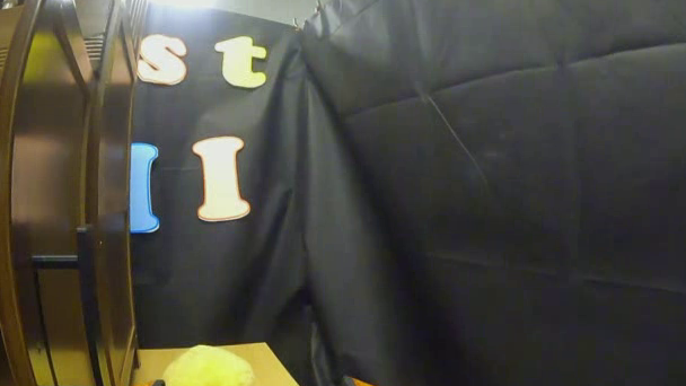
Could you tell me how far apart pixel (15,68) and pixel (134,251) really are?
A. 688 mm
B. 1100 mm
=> B. 1100 mm
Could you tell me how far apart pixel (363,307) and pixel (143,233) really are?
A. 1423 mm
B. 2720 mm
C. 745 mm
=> C. 745 mm
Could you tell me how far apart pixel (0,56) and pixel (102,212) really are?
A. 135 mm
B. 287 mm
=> B. 287 mm
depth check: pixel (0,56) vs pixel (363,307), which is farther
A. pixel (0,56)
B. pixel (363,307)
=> B. pixel (363,307)
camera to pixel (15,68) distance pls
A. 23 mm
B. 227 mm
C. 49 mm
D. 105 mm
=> D. 105 mm
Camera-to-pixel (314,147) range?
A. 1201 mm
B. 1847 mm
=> A. 1201 mm
